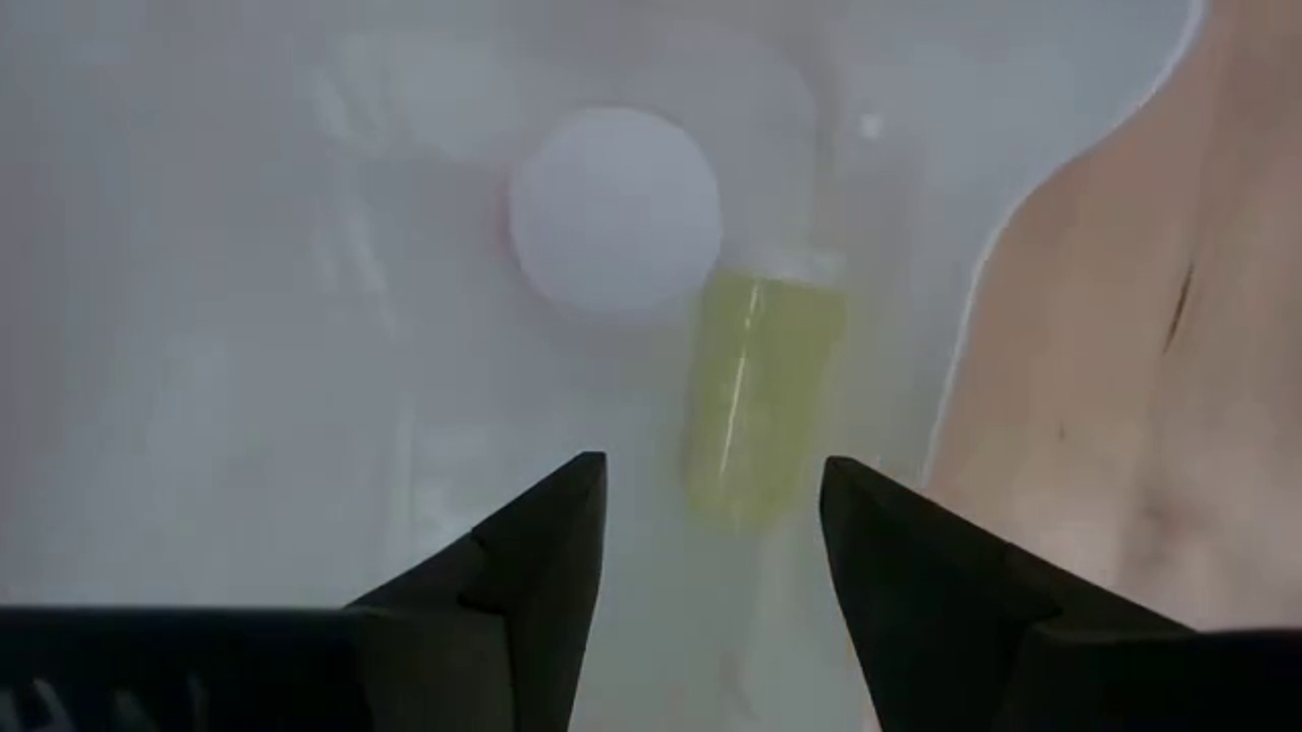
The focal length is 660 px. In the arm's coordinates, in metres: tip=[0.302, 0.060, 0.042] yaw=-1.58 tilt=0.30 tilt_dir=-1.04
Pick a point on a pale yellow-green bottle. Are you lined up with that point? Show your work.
Pale yellow-green bottle: pixel (770, 332)
Going straight down, the gripper lands at: (646, 412)
Gap right in the picture ≈ 0.031 m
Gap up in the picture ≈ 0.017 m
Picture right, in the arm's axes = (cos(yaw), sin(yaw)) = (cos(-1.58), sin(-1.58)) = (-0.009, -1.000)
Picture up, in the arm's axes = (-sin(yaw), cos(yaw)) = (1.000, -0.009)
Move = gap right × picture right + gap up × picture up = 0.031 × (-0.009, -1.000) + 0.017 × (1.000, -0.009) = (0.017, -0.031) m
Goal = tip + move = (0.302, 0.060) + (0.017, -0.031) = (0.319, 0.029) m
Distance to move = √(0.017² + (-0.031)²) = 0.035 m
Lined up (within 0.02 m)? 0.035 ≥ 0.02, so no
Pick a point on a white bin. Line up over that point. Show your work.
White bin: pixel (300, 379)
Going straight down, the gripper lands at: (646, 412)
Gap right in the picture ≈ -0.074 m
Gap up in the picture ≈ 0.012 m
Picture right, in the arm's axes = (cos(yaw), sin(yaw)) = (cos(-1.58), sin(-1.58)) = (-0.009, -1.000)
Picture up, in the arm's axes = (-sin(yaw), cos(yaw)) = (1.000, -0.009)
Move = gap right × picture right + gap up × picture up = -0.074 × (-0.009, -1.000) + 0.012 × (1.000, -0.009) = (0.013, 0.074) m
Goal = tip + move = (0.302, 0.060) + (0.013, 0.074) = (0.315, 0.134) m
Distance to move = √(0.013² + 0.074²) = 0.075 m
Lined up to begin with (within 0.02 m)? 0.075 ≥ 0.02, so no
